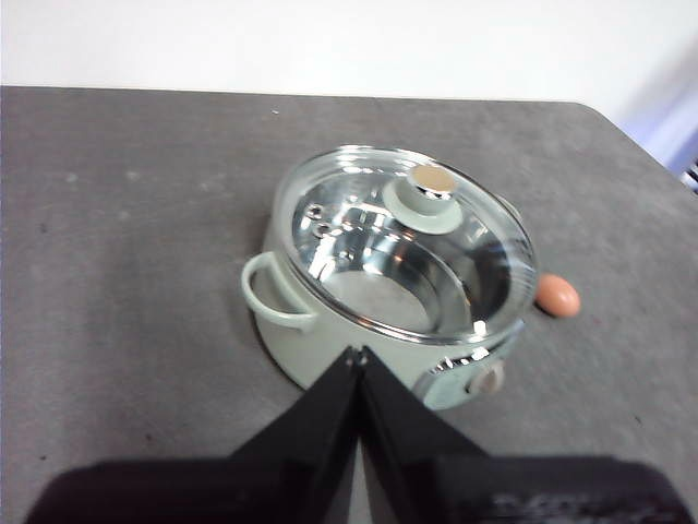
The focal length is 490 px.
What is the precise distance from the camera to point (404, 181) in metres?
0.394

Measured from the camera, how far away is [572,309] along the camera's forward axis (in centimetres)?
59.0

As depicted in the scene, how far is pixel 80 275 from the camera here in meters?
0.475

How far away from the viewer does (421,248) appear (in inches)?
20.78

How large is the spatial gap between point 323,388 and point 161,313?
1.335 ft

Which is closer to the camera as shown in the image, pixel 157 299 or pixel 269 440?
pixel 269 440

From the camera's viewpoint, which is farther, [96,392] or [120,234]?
[120,234]

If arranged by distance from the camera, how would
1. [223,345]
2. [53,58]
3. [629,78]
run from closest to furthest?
[223,345] < [53,58] < [629,78]

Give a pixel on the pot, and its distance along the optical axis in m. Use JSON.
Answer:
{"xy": [327, 333], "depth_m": 0.365}

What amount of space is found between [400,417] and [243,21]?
74.5cm

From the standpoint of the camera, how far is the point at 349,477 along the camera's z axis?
12.6 centimetres

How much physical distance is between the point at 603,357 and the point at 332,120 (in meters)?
0.508

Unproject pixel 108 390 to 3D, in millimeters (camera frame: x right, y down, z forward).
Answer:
(-203, 105, 408)

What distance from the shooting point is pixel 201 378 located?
43.6 cm

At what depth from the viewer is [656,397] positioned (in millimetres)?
554

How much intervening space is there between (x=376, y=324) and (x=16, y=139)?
1.667ft

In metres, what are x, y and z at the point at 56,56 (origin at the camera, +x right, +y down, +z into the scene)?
(-0.398, -0.273, 0.656)

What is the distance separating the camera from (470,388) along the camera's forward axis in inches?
15.57
